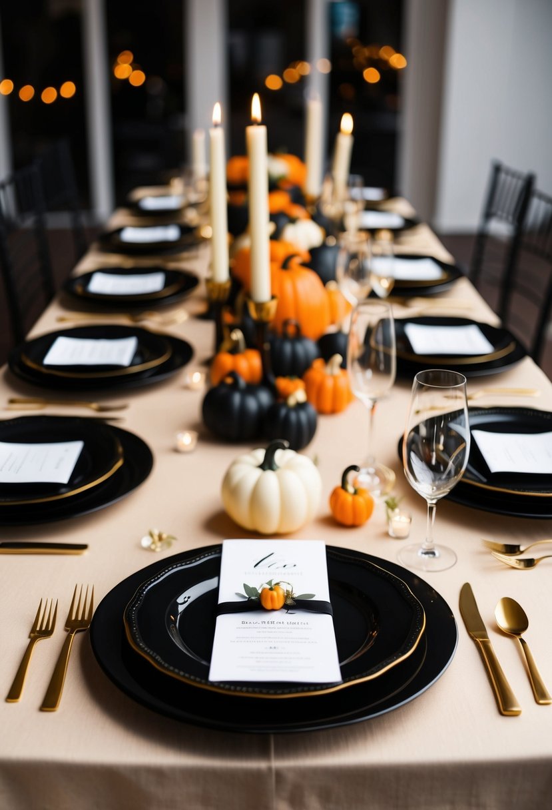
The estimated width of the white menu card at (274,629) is 0.1 m.
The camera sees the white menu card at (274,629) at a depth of 1.2 m.
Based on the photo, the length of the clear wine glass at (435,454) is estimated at 0.2 m.
